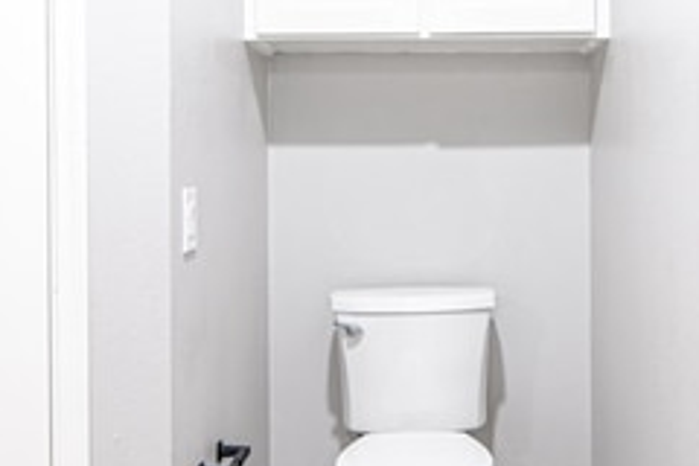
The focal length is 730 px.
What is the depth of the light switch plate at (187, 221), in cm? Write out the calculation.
Edges: (188, 185), (188, 257)
Physical span ~ 14.1 cm
Apparent span = 257 - 185 = 72 px
Distance from the camera = focal length * physical span / apparent span = 730 * 14.1 / 72 = 143.0 cm
